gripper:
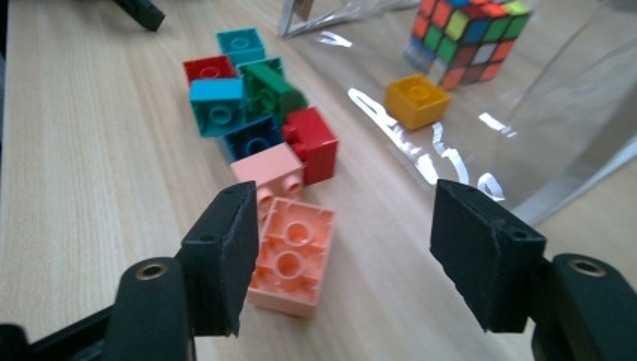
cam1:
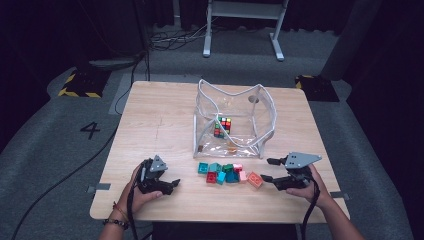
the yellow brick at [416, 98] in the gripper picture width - 4 cm
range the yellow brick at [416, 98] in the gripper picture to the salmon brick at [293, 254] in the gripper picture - 14 cm
